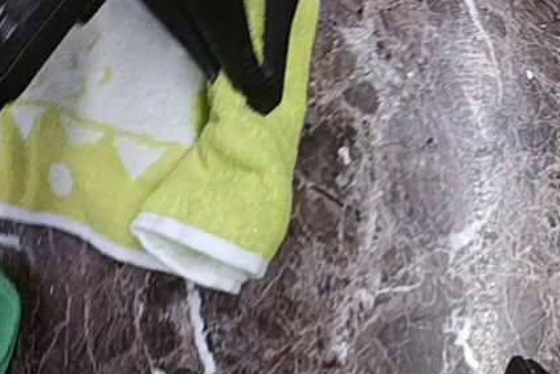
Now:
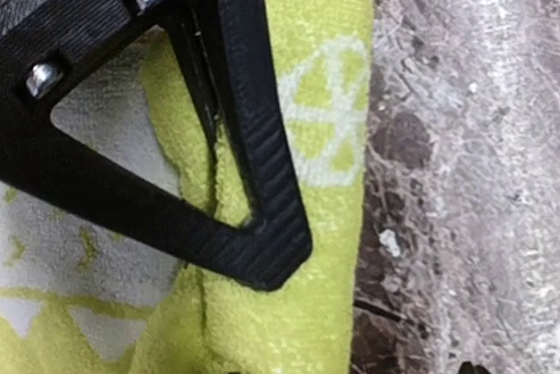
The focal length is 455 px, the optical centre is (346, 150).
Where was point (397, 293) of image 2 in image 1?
[344, 187]
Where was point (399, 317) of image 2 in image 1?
[343, 203]
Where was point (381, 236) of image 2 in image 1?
[340, 150]
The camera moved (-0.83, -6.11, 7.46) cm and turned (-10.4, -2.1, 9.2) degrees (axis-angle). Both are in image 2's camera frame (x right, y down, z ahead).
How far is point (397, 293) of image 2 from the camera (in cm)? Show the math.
Same point in image 1: (344, 187)
Lens distortion: too large to triangulate
Depth ≈ 12.5 cm
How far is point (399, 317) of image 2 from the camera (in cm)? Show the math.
Same point in image 1: (343, 203)
Lens distortion: too large to triangulate
Depth ≈ 12.4 cm
